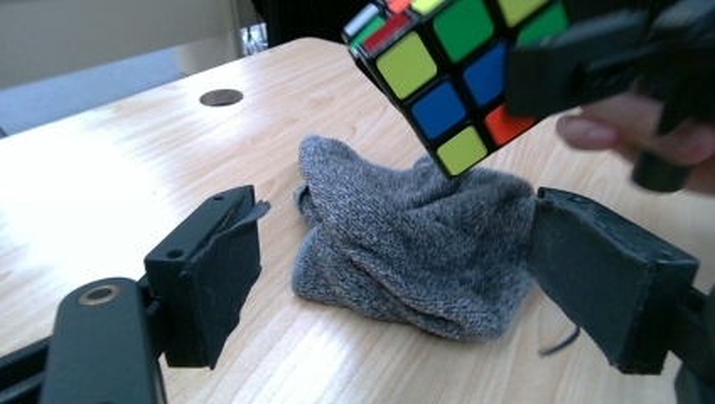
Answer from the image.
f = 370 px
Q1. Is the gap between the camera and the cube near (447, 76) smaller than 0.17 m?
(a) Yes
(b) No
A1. (a)

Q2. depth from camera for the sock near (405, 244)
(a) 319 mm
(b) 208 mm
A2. (b)

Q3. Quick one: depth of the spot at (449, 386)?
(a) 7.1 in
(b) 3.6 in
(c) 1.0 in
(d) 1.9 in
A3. (a)

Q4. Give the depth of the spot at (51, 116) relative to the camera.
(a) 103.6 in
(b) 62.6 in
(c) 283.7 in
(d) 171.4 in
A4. (b)

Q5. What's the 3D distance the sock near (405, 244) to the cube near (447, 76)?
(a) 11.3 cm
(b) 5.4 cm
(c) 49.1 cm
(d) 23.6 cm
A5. (a)

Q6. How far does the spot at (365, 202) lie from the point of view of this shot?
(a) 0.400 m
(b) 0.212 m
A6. (b)

